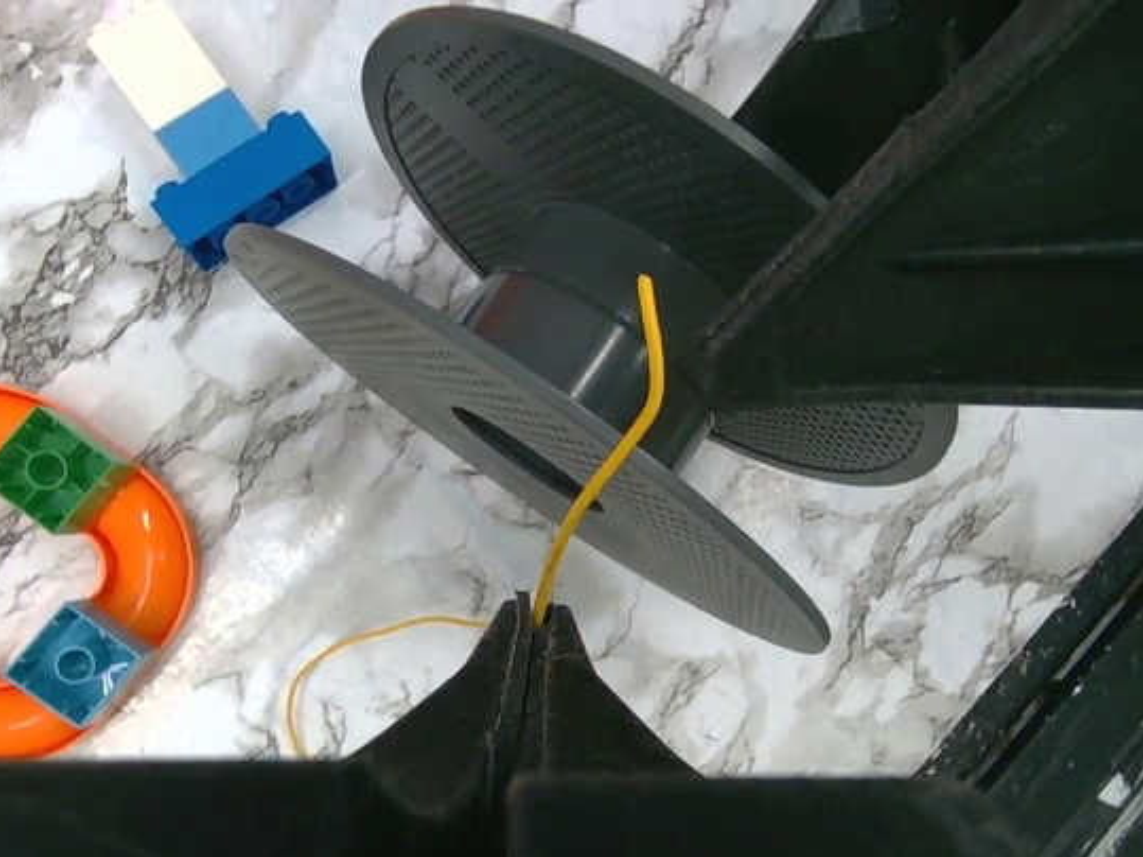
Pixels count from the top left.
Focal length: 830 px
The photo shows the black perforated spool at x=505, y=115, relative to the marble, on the right.
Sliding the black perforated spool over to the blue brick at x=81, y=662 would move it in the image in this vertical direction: down.
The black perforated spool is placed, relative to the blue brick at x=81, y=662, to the right in this shot.
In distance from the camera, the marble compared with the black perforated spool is farther.
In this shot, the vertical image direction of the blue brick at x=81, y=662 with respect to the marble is down.
